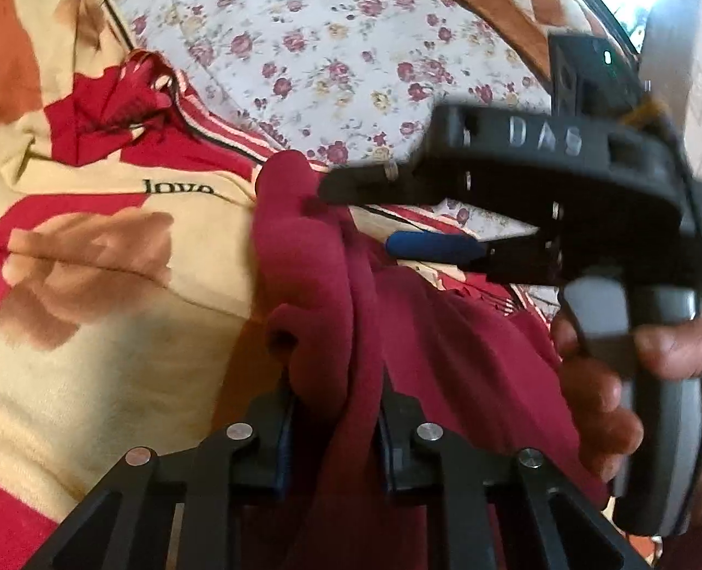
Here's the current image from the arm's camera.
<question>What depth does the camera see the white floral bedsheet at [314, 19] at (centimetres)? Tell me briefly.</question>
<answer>Roughly 29.2 cm.</answer>
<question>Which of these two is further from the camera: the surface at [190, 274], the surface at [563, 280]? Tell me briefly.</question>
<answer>The surface at [190, 274], by depth.</answer>
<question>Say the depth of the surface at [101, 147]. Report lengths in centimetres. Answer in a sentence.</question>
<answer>That's 20.0 cm.</answer>
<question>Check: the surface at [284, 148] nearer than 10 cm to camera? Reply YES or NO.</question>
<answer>NO</answer>
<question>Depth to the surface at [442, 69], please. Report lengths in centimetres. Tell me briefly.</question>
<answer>33.3 cm.</answer>
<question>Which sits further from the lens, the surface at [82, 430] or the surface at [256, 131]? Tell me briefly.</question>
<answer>The surface at [256, 131], I'd say.</answer>
